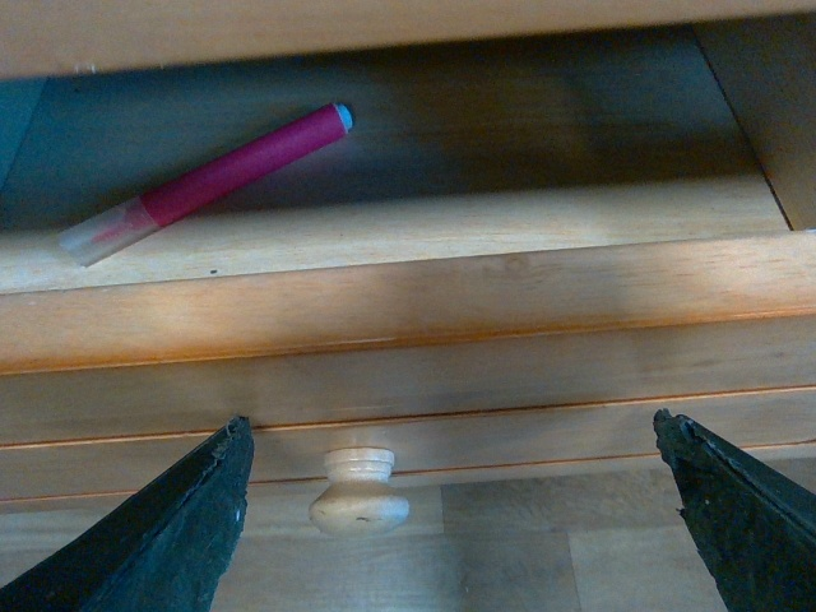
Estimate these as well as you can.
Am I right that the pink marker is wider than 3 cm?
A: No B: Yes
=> A
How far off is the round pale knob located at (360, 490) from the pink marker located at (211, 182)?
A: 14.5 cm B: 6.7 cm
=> A
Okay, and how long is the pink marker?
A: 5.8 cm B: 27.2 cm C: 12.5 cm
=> C
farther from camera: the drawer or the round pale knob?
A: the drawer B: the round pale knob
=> B
